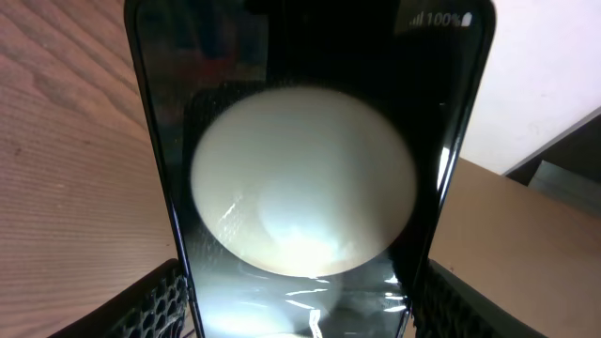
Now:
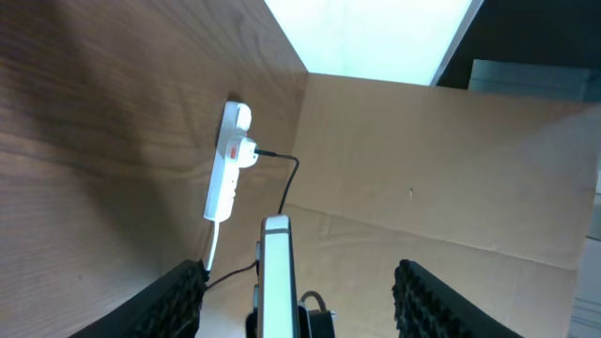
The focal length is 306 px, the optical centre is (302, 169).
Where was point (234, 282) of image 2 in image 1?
hidden
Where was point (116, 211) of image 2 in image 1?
hidden
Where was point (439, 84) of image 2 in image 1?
[508, 176]
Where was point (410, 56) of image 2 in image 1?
[495, 144]
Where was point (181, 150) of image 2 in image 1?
hidden
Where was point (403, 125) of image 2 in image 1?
[463, 203]
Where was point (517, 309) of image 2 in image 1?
out of view
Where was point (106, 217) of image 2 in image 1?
hidden
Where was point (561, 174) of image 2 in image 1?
out of view
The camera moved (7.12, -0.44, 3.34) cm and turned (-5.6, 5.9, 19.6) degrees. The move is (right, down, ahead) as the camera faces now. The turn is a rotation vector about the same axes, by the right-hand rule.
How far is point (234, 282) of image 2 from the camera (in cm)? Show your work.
Same point in image 1: hidden, so can't triangulate
Depth by eye ≈ 70.2 cm
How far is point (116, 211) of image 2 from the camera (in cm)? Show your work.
Same point in image 1: hidden, so can't triangulate
Depth by eye ≈ 34.0 cm
